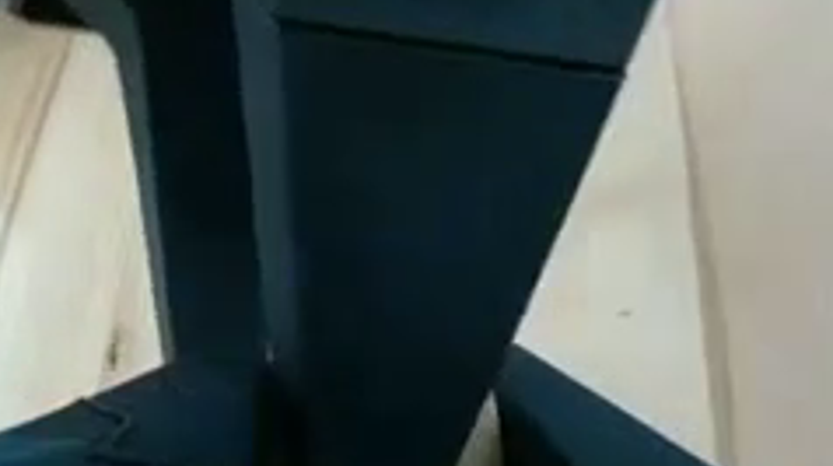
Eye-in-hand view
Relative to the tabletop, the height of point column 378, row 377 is 13 cm.
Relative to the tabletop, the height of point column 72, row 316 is 0 cm.
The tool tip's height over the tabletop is 11 cm.
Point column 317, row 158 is 15 cm above the tabletop.
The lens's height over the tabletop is 20 cm.
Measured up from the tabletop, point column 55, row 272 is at 0 cm.
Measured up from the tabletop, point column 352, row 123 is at 15 cm.
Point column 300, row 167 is 15 cm above the tabletop.
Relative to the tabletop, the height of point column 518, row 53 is 15 cm.
